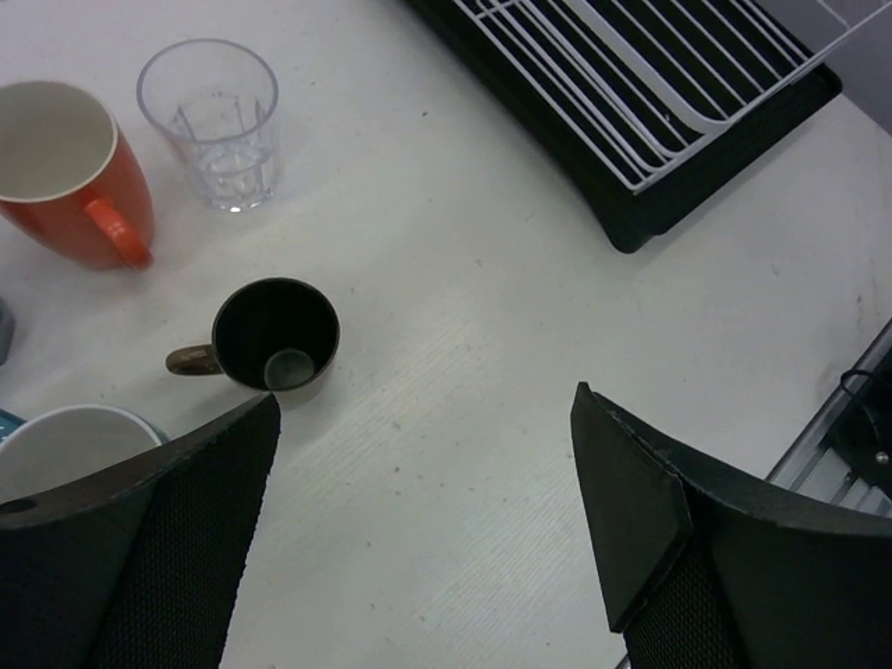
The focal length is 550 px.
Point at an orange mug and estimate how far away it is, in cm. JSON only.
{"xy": [53, 201], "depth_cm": 28.4}
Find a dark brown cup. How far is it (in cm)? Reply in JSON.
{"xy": [276, 328], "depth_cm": 34.4}
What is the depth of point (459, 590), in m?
0.35
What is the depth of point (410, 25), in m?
0.50
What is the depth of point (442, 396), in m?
0.39
